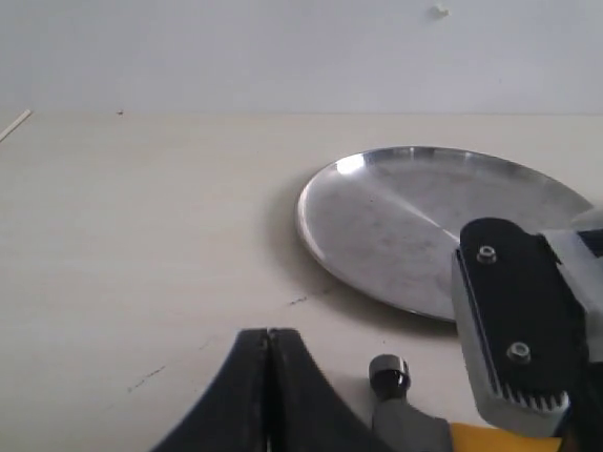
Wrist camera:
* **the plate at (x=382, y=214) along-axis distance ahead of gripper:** 346 mm
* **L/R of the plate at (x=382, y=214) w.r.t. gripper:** right
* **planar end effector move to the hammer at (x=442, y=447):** right by 86 mm, down by 118 mm
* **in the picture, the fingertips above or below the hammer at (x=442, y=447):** above
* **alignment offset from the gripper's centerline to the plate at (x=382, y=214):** right by 106 mm, down by 82 mm
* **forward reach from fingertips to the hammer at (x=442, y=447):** 102 mm
